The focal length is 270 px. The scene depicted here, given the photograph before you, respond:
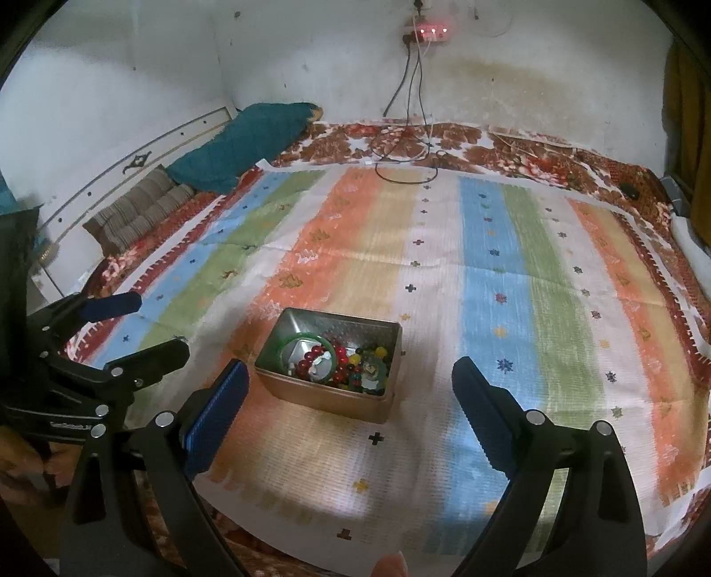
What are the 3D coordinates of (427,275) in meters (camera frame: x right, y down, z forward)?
(0.116, -0.024, 0.423)

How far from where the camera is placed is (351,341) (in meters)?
0.328

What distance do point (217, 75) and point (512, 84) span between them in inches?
52.27

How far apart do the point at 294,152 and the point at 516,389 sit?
985 millimetres

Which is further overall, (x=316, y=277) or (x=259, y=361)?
(x=316, y=277)

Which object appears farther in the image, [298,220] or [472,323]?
[298,220]

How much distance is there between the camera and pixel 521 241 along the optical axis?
0.461 metres

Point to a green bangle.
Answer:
(306, 335)

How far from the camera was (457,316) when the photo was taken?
36.0 cm

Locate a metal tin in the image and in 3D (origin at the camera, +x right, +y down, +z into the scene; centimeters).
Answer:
(293, 388), at (-6.2, 9.9, 26.1)

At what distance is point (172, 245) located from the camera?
23.05 inches

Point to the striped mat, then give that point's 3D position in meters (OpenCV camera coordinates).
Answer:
(489, 276), at (0.217, -0.023, 0.404)

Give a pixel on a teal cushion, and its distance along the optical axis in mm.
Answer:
(249,142), 832 mm

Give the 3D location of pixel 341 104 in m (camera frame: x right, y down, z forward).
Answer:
(-0.055, -0.786, 0.961)

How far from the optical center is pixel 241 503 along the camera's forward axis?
20.1 centimetres

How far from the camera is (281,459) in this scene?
241mm

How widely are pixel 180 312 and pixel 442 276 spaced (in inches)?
17.74

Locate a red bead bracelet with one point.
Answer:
(340,355)

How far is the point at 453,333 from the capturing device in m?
0.341

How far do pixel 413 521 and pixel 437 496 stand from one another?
3.5cm

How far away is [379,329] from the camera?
0.299 metres

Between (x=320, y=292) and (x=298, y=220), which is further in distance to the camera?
(x=298, y=220)
